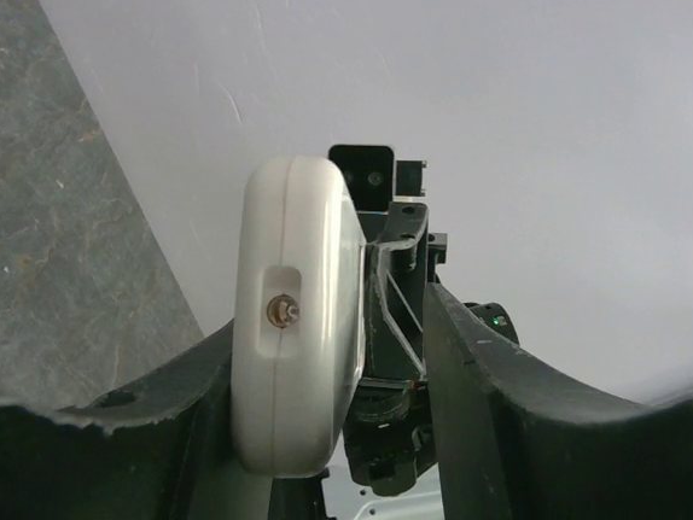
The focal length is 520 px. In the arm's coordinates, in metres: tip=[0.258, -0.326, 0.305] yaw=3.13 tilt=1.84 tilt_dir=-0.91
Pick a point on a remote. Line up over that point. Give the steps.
Remote: pixel (297, 316)
Spot straight below the gripper: left of the image
Offset right in the image ≈ -0.015 m, after correcting for the viewing angle (in raw pixels, the point is right of the landing spot)
Offset up in the image ≈ -0.055 m
Image right, in the arm's axes = (cos(yaw), sin(yaw)) = (cos(3.13), sin(3.13)) = (-1.000, 0.012)
Image up, in the arm's axes = (-sin(yaw), cos(yaw)) = (-0.012, -1.000)
Move = offset right * image right + offset up * image up = -0.015 * (-1.000, 0.012) + (-0.055) * (-0.012, -1.000) = (0.016, 0.055) m
Goal = tip + move = (0.258, -0.326) + (0.016, 0.055) = (0.274, -0.271) m
Length of the move = sqrt(0.016^2 + 0.055^2) = 0.057 m
Already lined up (within 0.02 m)? 0.057 >= 0.02, so no
